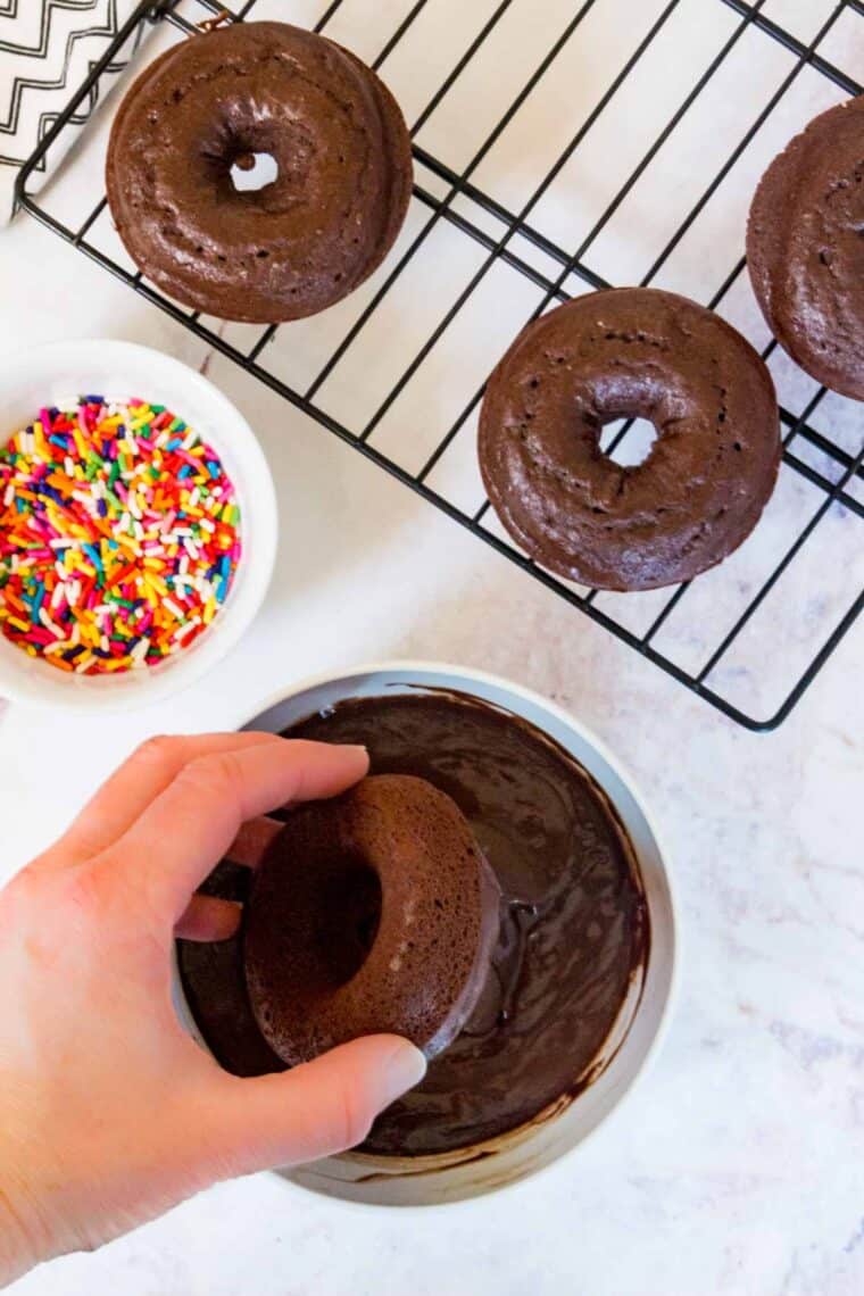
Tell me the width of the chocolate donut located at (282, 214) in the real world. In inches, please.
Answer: 3 inches
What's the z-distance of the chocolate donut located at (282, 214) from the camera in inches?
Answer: 22 inches
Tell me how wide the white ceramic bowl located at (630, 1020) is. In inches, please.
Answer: 5 inches
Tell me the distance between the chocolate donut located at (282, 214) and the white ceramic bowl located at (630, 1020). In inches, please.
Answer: 9 inches
